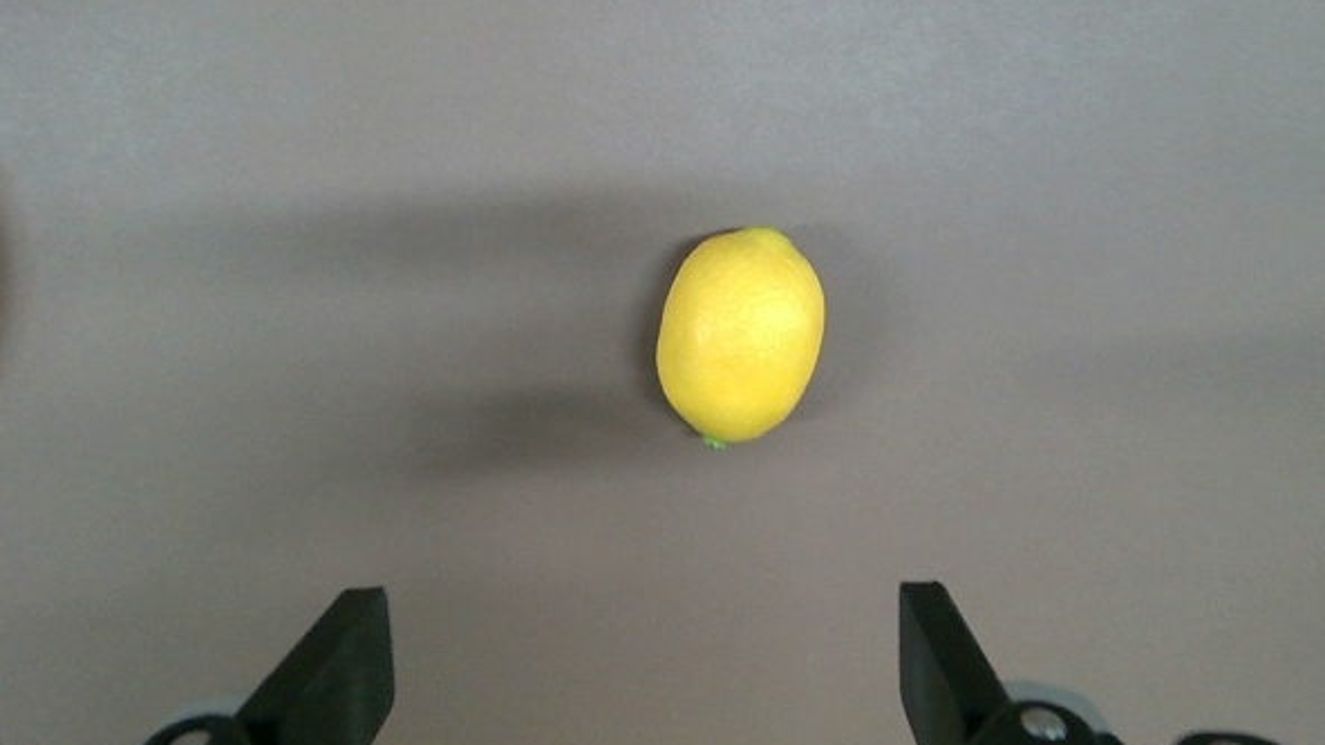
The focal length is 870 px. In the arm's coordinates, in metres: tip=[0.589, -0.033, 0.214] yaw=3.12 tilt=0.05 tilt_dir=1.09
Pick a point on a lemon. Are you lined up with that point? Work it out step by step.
Lemon: at (739, 332)
Where the gripper would land: (680, 369)
Offset right in the picture ≈ 0.022 m
Offset up in the picture ≈ 0.016 m
Picture right, in the arm's axes = (cos(yaw), sin(yaw)) = (cos(3.12), sin(3.12)) = (-1.000, 0.022)
Picture up, in the arm's axes = (-sin(yaw), cos(yaw)) = (-0.022, -1.000)
Move = offset right × picture right + offset up × picture up = 0.022 × (-1.000, 0.022) + 0.016 × (-0.022, -1.000) = (-0.022, -0.016) m
Target = tip + move = (0.589, -0.033) + (-0.022, -0.016) = (0.567, -0.049) m
Length of the move = √((-0.022)² + (-0.016)²) = 0.027 m
Lined up (within 0.02 m)? 0.027 ≥ 0.02, so no
